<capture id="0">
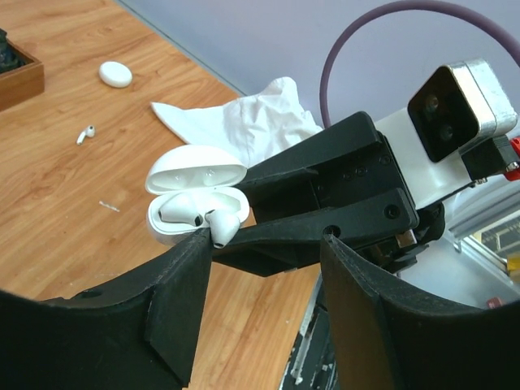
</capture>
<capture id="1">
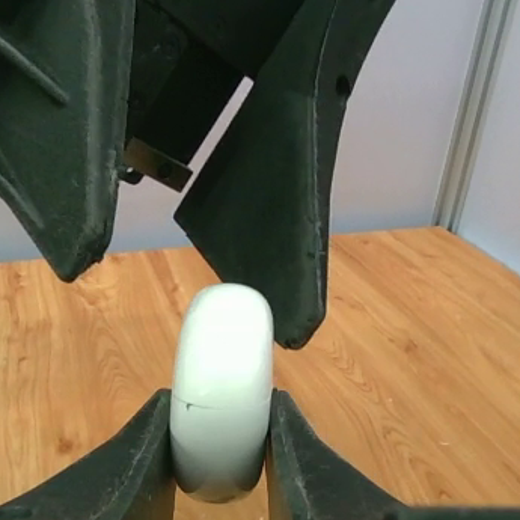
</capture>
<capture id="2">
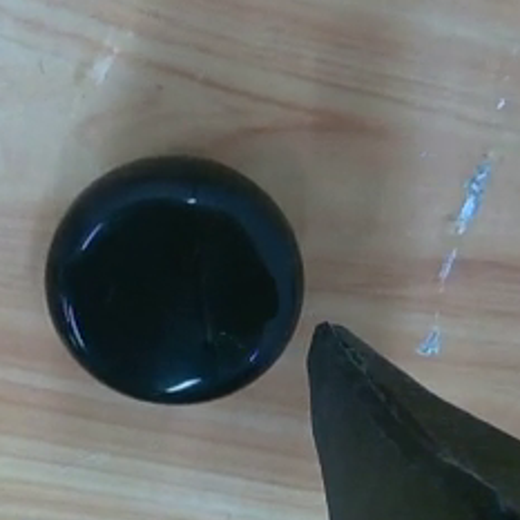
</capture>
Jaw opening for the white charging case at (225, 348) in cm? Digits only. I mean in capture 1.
2
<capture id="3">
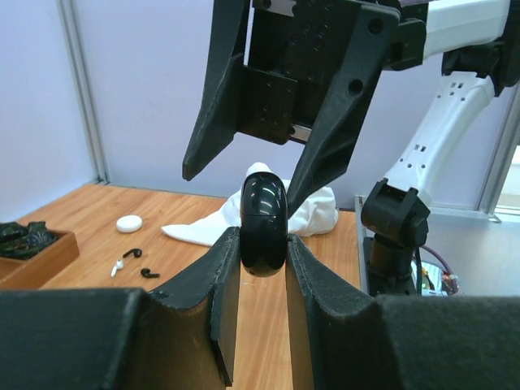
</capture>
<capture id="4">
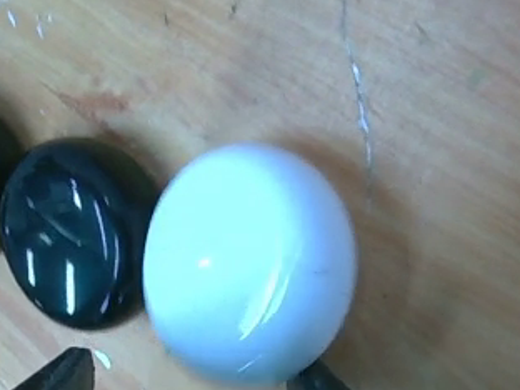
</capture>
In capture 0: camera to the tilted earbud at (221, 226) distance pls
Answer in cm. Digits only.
14
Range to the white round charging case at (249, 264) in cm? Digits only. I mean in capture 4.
12
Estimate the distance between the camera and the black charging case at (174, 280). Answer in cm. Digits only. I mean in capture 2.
16
